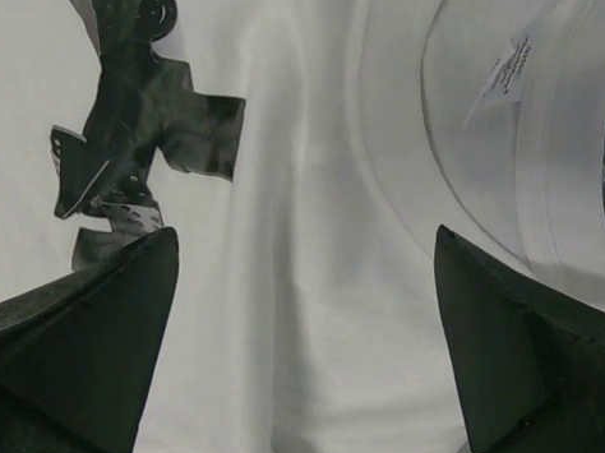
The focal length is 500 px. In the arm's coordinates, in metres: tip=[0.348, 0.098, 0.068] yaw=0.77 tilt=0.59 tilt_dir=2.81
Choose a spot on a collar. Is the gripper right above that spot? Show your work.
Collar: at (395, 92)
Where the gripper would land: (352, 176)
Error right in the picture ≈ 0.016 m
Error up in the picture ≈ 0.035 m
Picture right, in the arm's axes = (cos(yaw), sin(yaw)) = (cos(0.77), sin(0.77)) = (0.718, 0.696)
Picture up, in the arm's axes = (-sin(yaw), cos(yaw)) = (-0.696, 0.718)
Move = error right * picture right + error up * picture up = 0.016 * (0.718, 0.696) + 0.035 * (-0.696, 0.718) = (-0.013, 0.036) m
Target = tip + move = (0.348, 0.098) + (-0.013, 0.036) = (0.335, 0.134) m
Distance to move = sqrt((-0.013)^2 + 0.036^2) = 0.038 m
Lined up (within 0.02 m)? 0.038 >= 0.02, so no
